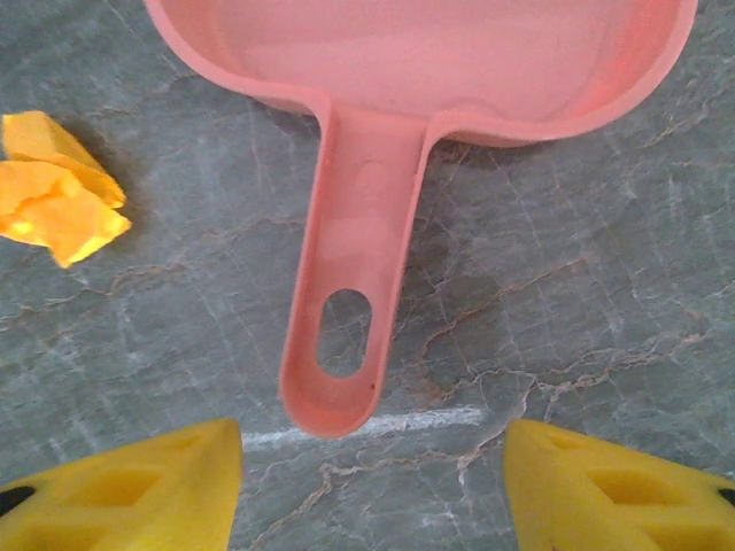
The displacement from the fingertips to the dustpan at (436, 46) in the end-effector frame is 19 mm to the right, 75 mm up and 83 mm forward.
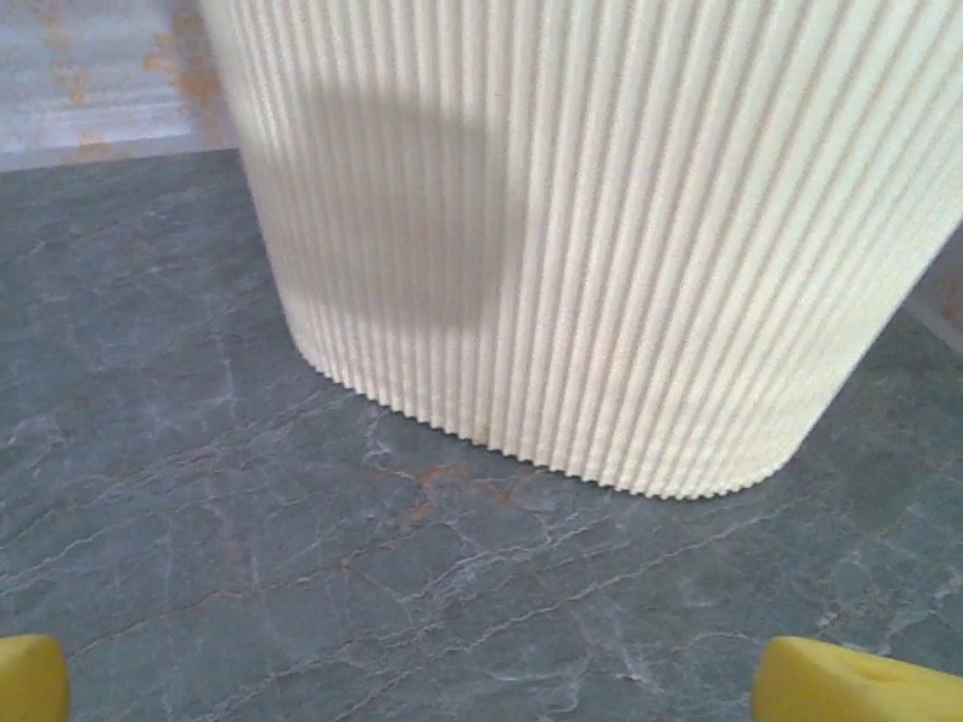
The displacement from the fingertips to the tall ribbed cream bin at (579, 229) in the end-effector frame is 37 mm to the right, 43 mm up and 87 mm forward.
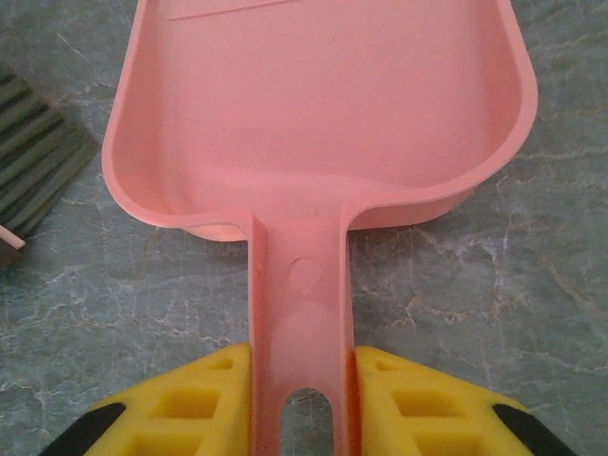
The displacement from the fingertips to the dustpan at (313, 114) in the end-effector frame is 2 mm to the right, 46 mm up and 89 mm forward.
